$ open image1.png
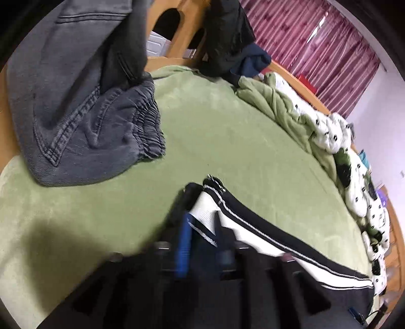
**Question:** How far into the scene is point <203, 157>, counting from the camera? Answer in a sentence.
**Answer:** It's roughly 24.5 centimeters from the lens.

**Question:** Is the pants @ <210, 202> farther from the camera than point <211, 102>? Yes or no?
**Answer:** No.

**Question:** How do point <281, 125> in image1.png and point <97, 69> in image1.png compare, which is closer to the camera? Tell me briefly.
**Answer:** Point <97, 69> in image1.png, it seems.

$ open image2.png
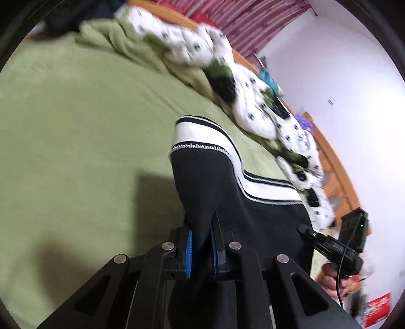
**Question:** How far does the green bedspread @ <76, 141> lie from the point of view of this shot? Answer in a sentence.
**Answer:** I'd estimate 18.2 centimeters.

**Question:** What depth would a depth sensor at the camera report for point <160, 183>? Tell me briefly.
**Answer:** Roughly 25.0 centimeters.

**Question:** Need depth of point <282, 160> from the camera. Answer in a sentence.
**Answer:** I'd say 76.8 centimeters.

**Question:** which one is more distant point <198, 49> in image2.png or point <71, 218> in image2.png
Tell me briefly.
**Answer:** point <198, 49> in image2.png

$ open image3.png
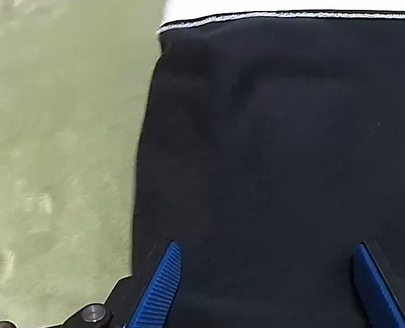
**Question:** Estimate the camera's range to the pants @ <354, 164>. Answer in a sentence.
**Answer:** Its depth is about 15.2 centimeters.

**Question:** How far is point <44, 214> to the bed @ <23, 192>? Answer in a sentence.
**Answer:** They're about 3.0 centimeters apart.

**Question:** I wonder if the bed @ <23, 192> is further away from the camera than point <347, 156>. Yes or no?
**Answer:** Yes.

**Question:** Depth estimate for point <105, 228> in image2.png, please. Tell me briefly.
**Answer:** Somewhere near 15.8 centimeters.

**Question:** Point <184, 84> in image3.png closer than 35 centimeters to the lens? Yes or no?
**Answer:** Yes.

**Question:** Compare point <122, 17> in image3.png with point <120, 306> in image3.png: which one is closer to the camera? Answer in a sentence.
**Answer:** I'd say point <120, 306> in image3.png.

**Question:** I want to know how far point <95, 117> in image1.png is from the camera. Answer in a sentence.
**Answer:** That's 17.5 centimeters.

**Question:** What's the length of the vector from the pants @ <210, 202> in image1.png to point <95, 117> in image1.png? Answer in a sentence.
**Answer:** That's roughly 19.2 centimeters.

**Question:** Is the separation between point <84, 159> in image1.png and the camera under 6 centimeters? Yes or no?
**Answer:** No.

